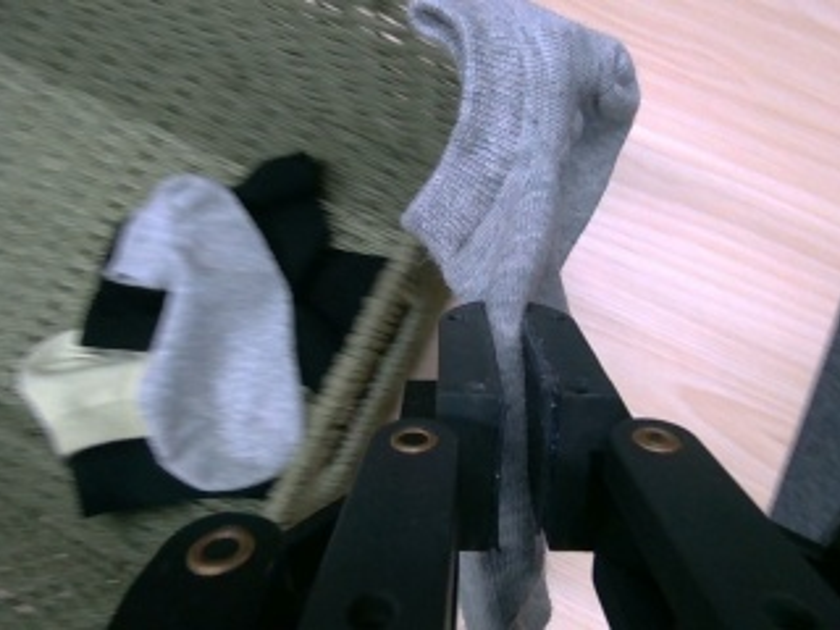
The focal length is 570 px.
Ignore everything else; how wide is the grey sock @ (221,400)? Reply in plain English.
=> Side to side, the width of the grey sock @ (221,400) is about 5.7 cm.
What's the camera's distance to the woven basket @ (69,98)? Reply in plain English.
=> Along the camera's viewing axis, the woven basket @ (69,98) is 32.2 cm out.
If I'm looking through this camera, how far away is the grey sock @ (221,400)? Reply in plain English.
=> The grey sock @ (221,400) has a depth from the camera of 25.0 cm.
Compute the real length of the grey sock @ (221,400). Reply in plain English.
=> The overall length of the grey sock @ (221,400) works out to 14.2 cm.
